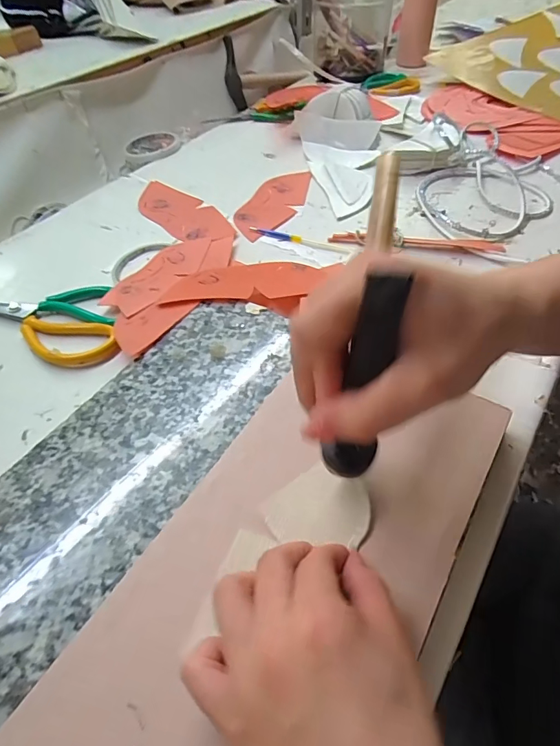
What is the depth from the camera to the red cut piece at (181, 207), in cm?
55.1
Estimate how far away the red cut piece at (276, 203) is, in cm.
56.4
